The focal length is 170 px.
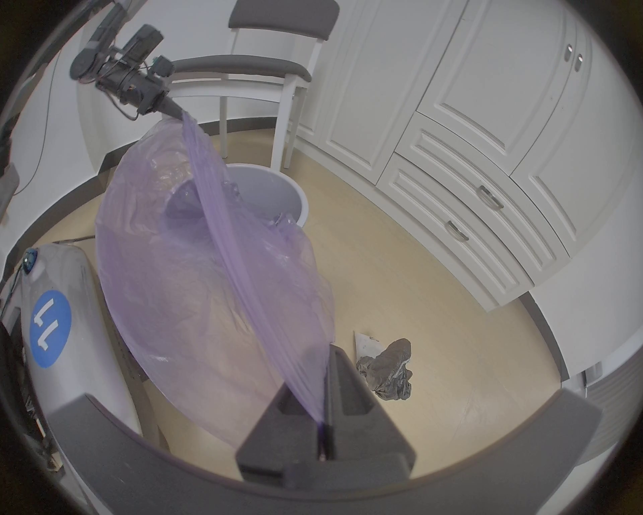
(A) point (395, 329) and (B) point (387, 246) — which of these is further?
(B) point (387, 246)

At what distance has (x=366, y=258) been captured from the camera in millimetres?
581

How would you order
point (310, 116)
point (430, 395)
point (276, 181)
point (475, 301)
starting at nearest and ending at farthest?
1. point (276, 181)
2. point (430, 395)
3. point (475, 301)
4. point (310, 116)

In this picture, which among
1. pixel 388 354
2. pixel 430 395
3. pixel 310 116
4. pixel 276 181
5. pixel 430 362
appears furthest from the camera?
pixel 310 116

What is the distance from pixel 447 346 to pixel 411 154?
2.301ft

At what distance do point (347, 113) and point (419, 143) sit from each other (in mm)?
358

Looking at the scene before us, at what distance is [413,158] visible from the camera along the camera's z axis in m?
0.571

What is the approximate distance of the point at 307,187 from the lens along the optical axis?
2.423ft

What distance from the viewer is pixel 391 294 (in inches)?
20.27

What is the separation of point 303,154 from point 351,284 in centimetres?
86.3

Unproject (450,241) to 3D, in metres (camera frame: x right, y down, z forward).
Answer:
(0.532, -0.070, 0.615)

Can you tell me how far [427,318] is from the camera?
0.498 metres

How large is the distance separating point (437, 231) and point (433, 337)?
1.401 ft

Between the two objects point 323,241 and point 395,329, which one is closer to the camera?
point 395,329

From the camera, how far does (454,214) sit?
0.558 meters

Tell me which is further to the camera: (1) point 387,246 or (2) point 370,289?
(1) point 387,246

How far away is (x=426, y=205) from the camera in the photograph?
24.78 inches

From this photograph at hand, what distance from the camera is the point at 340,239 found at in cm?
59.8

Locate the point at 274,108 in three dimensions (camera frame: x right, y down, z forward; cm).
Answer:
(-35.2, -110.1, 101.3)

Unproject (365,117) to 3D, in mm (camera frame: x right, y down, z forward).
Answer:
(188, -602, 609)

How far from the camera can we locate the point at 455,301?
1.919 ft

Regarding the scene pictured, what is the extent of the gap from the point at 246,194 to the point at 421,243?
28.89 inches

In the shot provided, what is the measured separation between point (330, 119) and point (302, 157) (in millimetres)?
274
